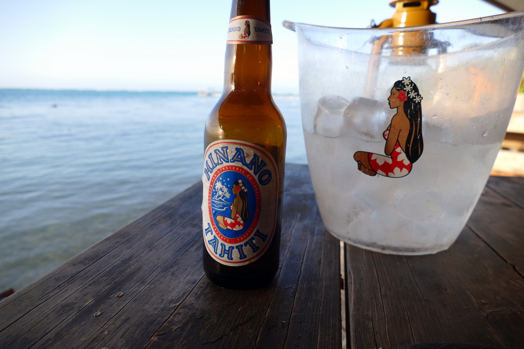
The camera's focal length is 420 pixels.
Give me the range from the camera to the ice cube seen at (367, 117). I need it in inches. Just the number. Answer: 14.3
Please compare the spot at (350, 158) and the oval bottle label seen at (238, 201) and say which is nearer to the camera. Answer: oval bottle label seen at (238, 201)
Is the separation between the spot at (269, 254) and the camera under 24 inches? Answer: yes
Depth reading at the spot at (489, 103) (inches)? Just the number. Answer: 13.6
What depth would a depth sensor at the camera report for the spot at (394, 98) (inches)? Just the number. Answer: 13.7
